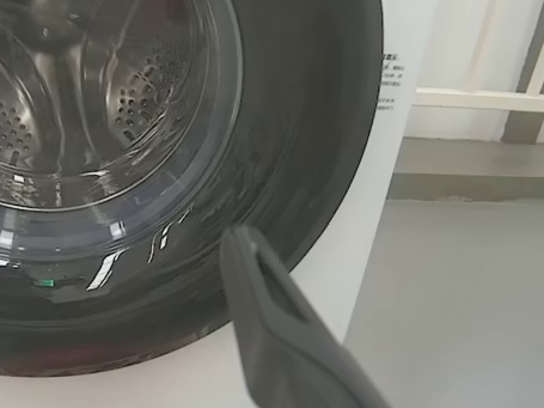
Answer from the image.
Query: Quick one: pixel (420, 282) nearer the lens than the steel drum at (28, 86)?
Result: no
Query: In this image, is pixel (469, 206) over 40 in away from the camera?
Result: yes
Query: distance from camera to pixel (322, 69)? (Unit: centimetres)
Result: approximately 45.8 cm
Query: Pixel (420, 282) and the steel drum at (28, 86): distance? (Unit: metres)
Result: approximately 0.990 m
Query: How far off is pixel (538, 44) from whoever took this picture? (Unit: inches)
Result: approximately 60.2 in
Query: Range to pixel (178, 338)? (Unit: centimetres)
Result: approximately 51.4 cm
